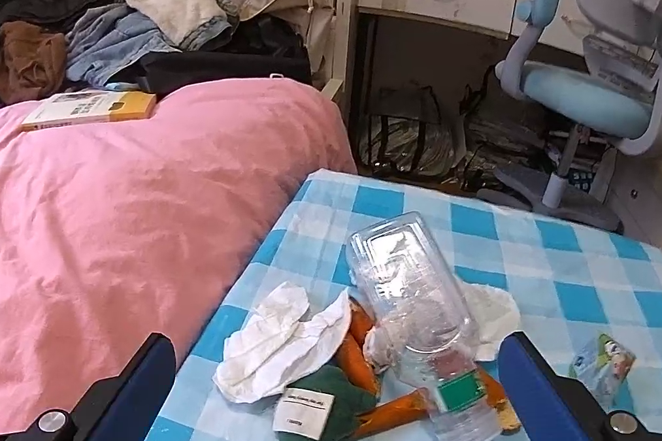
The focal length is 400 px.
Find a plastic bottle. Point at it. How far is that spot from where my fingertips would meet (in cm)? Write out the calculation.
Where the fingertips would meet: pixel (333, 329), depth ≈ 13.1 cm
Plastic bottle: pixel (416, 316), depth ≈ 23.3 cm
Ahead = object depth − fingertip depth = 23.3 − 13.1 = 10.2 cm
Right of the fingertips ≈ 4.9 cm
Down from the fingertips ≈ 2.0 cm
Total distance = √(ahead² + right² + down²) = √(10.2² + 4.9² + 2.0²) = 11.5 cm
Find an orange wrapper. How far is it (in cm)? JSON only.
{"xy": [390, 411], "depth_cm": 23.8}
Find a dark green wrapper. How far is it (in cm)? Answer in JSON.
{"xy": [325, 421], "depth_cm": 21.5}
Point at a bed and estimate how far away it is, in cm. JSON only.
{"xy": [44, 257], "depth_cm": 26.5}
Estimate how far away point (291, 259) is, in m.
0.365
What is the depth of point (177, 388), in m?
0.244
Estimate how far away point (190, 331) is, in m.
0.283
